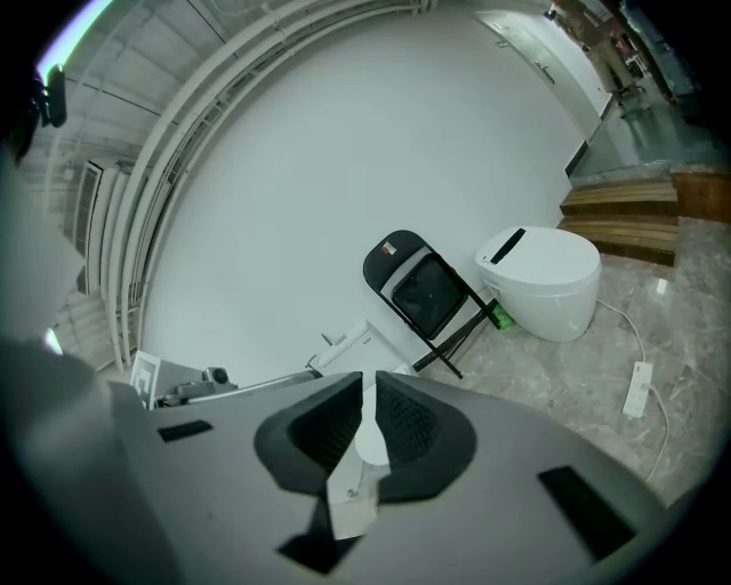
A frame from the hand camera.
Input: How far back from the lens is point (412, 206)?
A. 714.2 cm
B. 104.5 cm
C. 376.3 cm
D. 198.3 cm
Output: B
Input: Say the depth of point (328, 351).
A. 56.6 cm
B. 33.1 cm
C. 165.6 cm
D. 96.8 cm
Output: D
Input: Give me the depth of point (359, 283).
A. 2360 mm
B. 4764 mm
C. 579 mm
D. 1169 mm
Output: D
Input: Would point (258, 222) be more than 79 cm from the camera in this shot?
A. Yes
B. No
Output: A
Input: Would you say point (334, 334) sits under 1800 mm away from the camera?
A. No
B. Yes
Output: B
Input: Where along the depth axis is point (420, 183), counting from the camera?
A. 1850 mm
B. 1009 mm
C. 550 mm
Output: B
